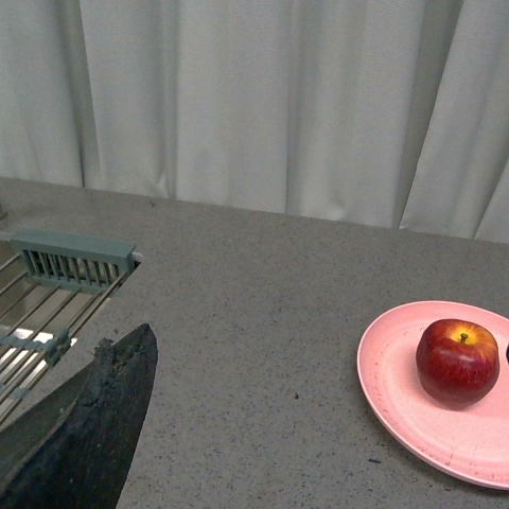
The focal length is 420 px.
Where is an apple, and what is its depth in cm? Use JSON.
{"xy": [457, 352], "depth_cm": 38.8}
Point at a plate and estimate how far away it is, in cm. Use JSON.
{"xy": [478, 444], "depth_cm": 39.0}
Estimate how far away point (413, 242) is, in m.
0.704
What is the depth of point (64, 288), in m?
0.655
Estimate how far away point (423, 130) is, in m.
0.644
